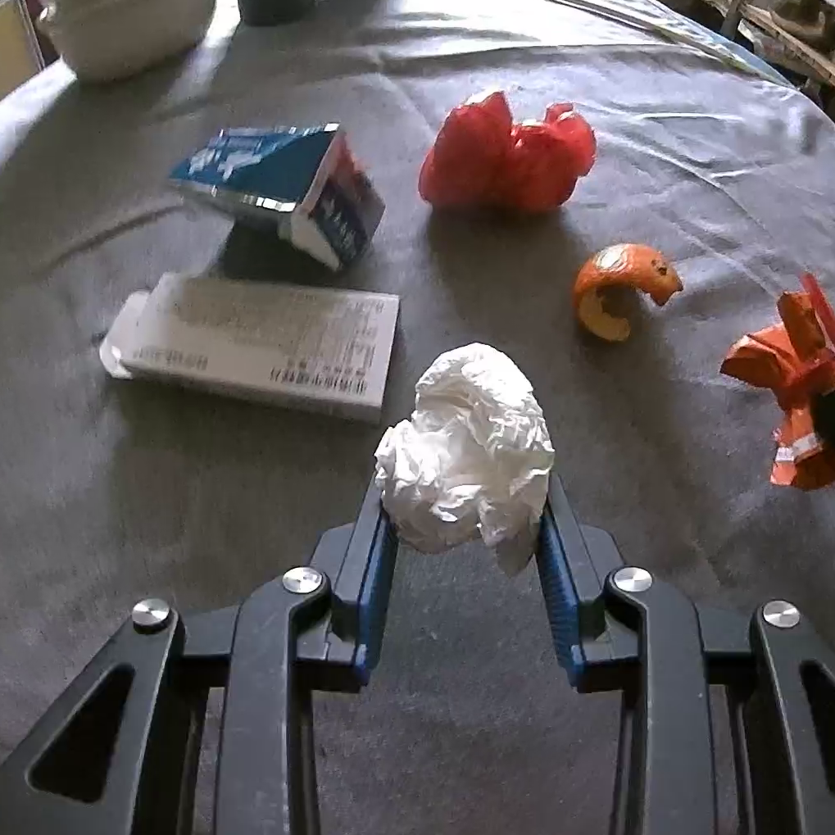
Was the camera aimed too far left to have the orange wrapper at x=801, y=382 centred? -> Yes
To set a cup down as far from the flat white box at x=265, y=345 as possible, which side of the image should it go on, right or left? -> Right
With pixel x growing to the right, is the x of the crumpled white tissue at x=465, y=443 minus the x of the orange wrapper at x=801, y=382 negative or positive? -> Negative
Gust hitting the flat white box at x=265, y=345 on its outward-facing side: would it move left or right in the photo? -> Right
